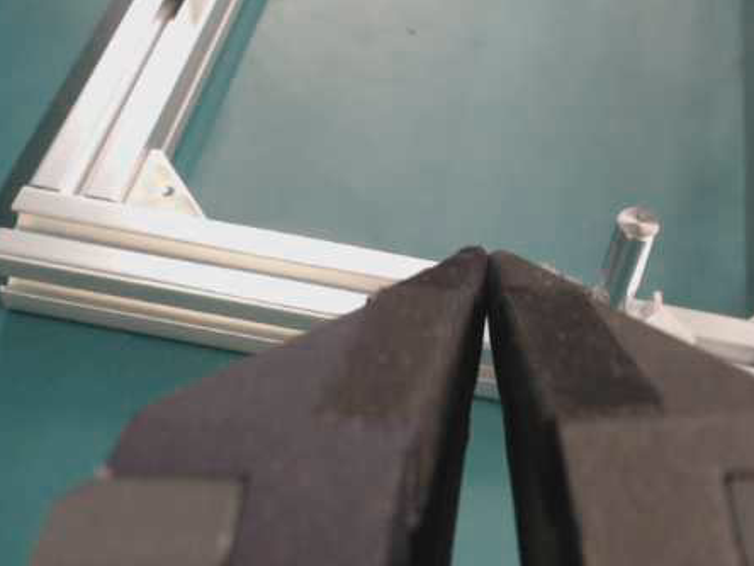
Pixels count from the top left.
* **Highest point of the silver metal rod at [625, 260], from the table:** 82 mm.
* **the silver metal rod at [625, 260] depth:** 322 mm.
